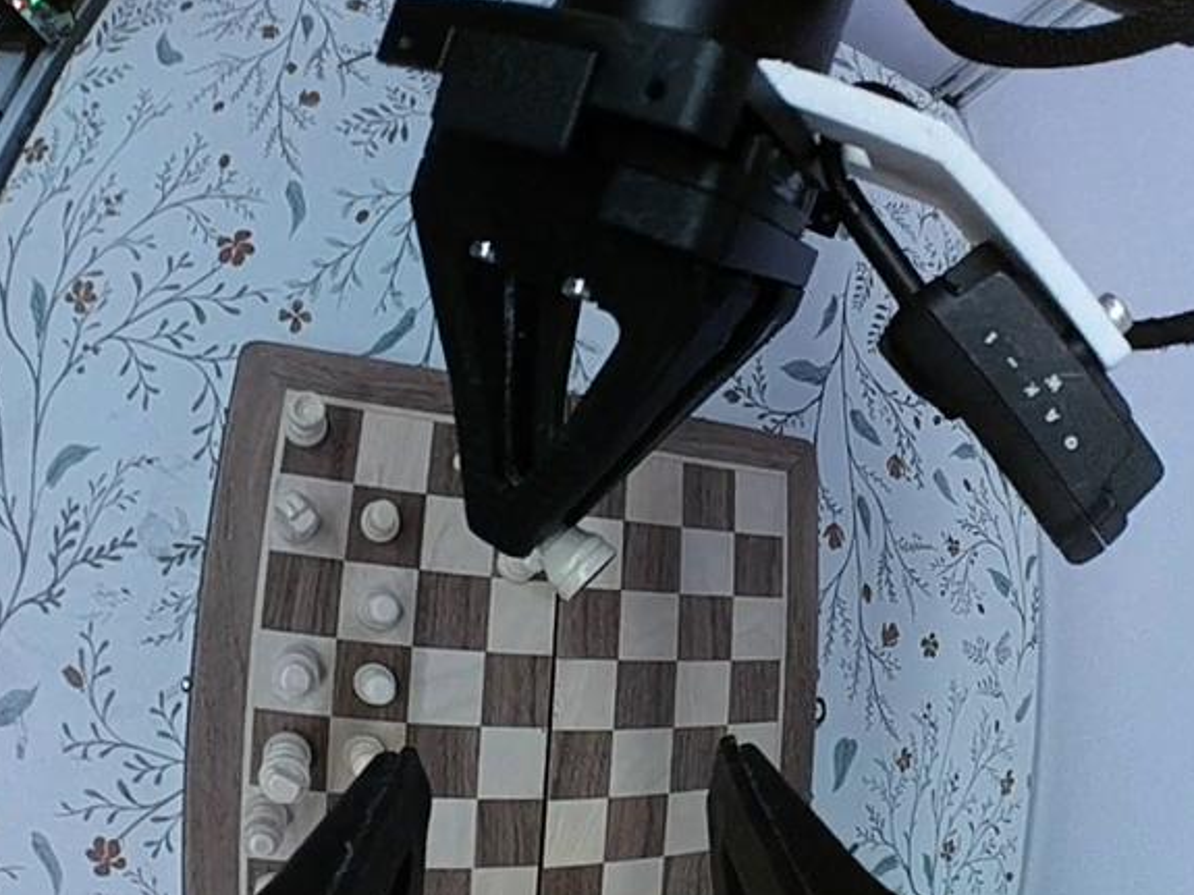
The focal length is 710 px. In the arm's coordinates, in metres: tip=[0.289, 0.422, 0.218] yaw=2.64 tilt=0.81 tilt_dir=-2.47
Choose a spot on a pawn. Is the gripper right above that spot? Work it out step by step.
Pawn: at (295, 518)
Spot straight below the gripper: (392, 686)
Error right in the image ≈ -0.037 m
Error up in the image ≈ 0.063 m
Image right, in the arm's axes = (cos(yaw), sin(yaw)) = (cos(2.64), sin(2.64)) = (-0.877, 0.481)
Image up, in the arm's axes = (-sin(yaw), cos(yaw)) = (-0.481, -0.877)
Move = error right × image right + error up × image up = -0.037 × (-0.877, 0.481) + 0.063 × (-0.481, -0.877) = (0.002, -0.073) m
Target = tip + move = (0.289, 0.422) + (0.002, -0.073) = (0.291, 0.349) m
Length of the move = √(0.002² + (-0.073)²) = 0.073 m
Lined up (within 0.02 m)? 0.073 ≥ 0.02, so no
